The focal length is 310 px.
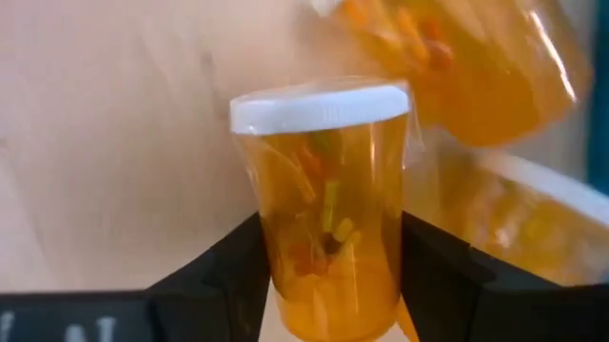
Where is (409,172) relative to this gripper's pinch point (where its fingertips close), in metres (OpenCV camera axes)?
(0.027, -0.017, 0.000)

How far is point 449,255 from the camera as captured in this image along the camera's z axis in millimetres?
71

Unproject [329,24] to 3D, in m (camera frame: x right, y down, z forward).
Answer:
(0.008, -0.045, 0.095)

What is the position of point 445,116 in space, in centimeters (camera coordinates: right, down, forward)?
(4.8, -1.8, 10.5)

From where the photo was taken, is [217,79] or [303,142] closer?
[303,142]

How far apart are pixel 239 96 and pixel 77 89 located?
46 millimetres

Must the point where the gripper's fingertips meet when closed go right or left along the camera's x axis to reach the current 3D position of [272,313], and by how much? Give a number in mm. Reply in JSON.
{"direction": "left", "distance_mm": 23}

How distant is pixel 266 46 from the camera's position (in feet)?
0.31

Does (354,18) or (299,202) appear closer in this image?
(299,202)

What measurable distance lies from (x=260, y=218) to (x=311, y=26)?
2.40 inches

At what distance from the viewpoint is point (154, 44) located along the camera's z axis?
8.8 cm

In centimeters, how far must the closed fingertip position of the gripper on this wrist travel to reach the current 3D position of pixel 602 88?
11.4

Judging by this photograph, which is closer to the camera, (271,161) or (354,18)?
(271,161)

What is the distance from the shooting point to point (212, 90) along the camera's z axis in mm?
94

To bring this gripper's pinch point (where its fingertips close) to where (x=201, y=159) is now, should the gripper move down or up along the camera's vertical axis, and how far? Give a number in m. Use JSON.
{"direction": "up", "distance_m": 0.021}

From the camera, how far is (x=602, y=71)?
11.4cm

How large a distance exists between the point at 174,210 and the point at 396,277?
2.81 inches

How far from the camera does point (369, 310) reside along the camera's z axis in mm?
82

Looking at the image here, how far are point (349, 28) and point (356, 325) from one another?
0.09m

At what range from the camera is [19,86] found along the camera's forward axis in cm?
8.5

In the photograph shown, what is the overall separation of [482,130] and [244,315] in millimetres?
96

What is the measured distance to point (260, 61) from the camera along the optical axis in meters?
0.09

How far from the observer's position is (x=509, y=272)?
0.208 feet

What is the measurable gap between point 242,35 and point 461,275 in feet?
0.28

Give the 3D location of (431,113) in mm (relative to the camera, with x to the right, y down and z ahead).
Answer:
(44, -19, 105)
